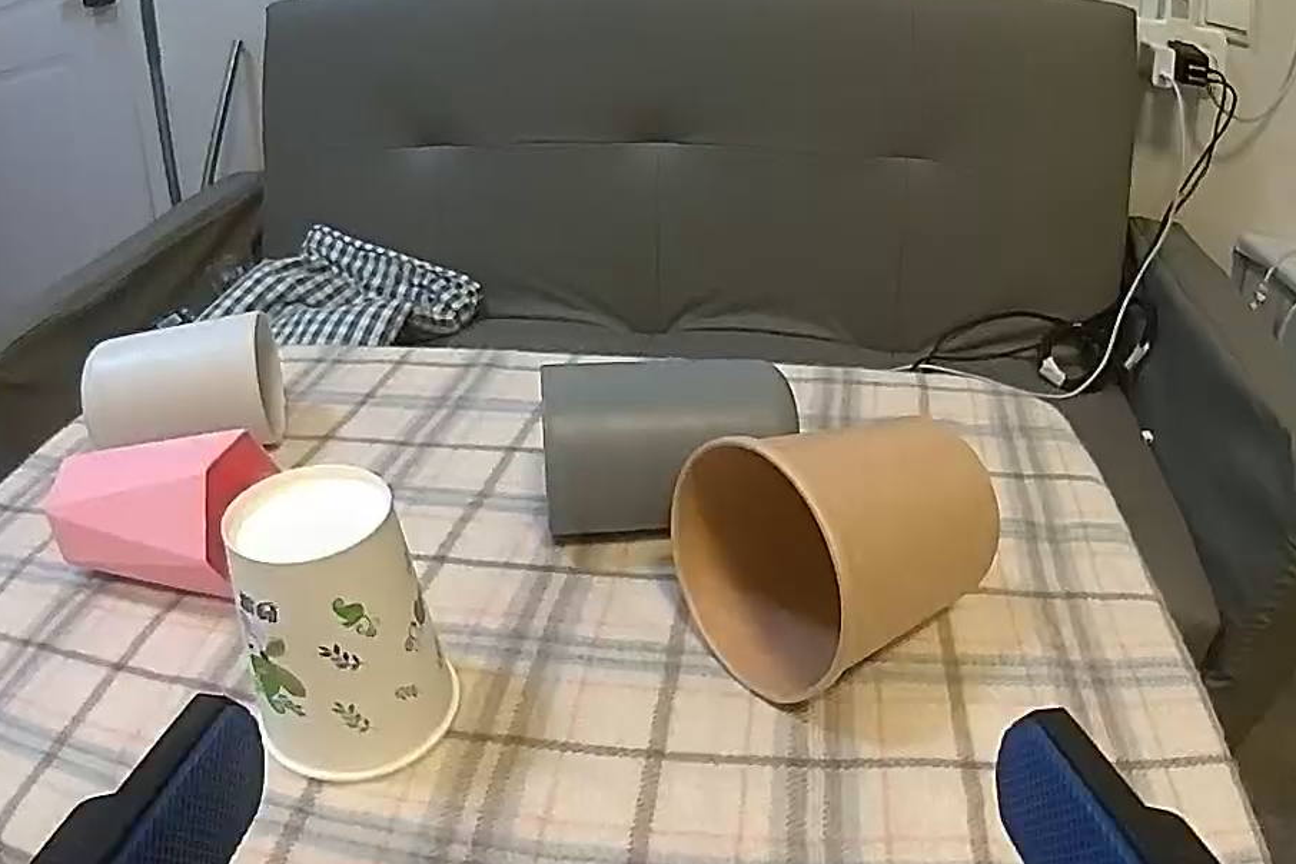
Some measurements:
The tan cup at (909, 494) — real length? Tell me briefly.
I make the tan cup at (909, 494) about 11.2 cm.
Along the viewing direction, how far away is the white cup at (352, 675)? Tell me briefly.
About 23.9 cm from the camera.
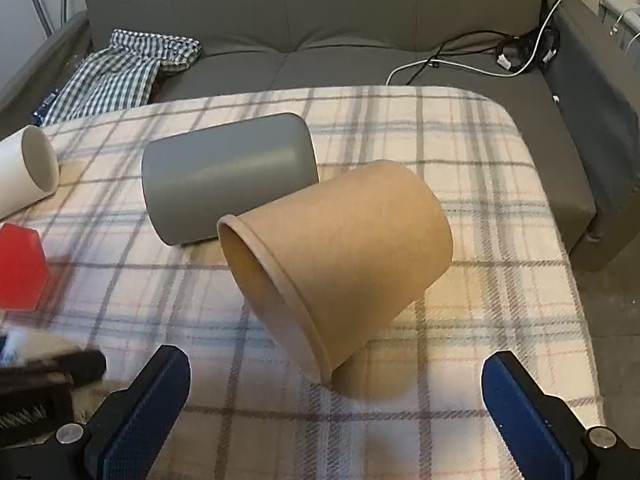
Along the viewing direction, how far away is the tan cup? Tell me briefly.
About 15.1 cm from the camera.
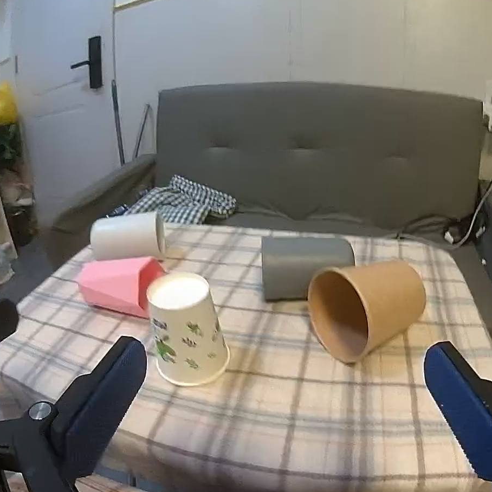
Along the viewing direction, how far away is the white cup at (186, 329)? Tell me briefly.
About 24.4 cm from the camera.
